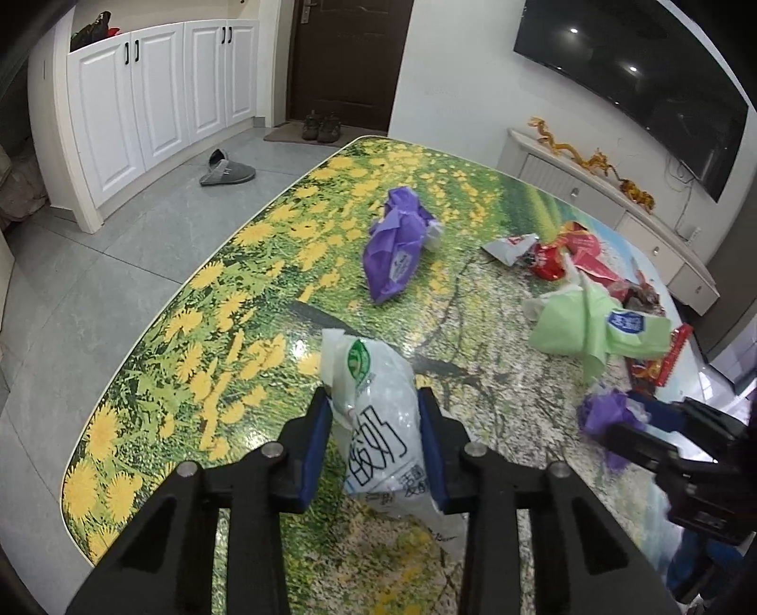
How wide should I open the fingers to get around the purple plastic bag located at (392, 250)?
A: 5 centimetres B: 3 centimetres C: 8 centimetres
B
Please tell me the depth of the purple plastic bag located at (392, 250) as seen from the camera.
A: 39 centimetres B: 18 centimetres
B
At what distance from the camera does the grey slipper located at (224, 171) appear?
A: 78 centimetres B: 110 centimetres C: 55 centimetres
B
